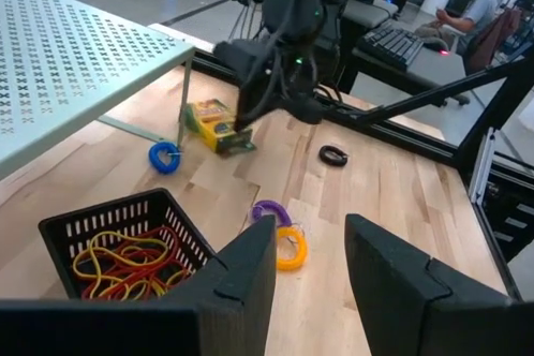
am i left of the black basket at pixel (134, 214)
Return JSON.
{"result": false}

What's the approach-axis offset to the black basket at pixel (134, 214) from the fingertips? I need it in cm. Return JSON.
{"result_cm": 20.7}

